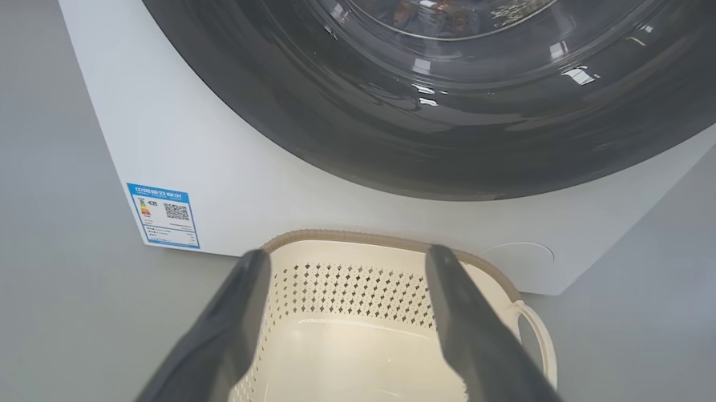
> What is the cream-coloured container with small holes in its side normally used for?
It is normally used for holding and carrying laundry.
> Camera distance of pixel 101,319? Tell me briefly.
Somewhere near 0.429 meters.
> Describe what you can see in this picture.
Two dark gripper fingers reach over a cream basket with small holes, which sits on a grey floor in front of a white washing machine with a dark round door.
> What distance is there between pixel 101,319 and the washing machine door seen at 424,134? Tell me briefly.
Best guess: 0.401 meters.
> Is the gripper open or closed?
It is open
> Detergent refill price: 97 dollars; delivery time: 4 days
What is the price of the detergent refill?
97 dollars
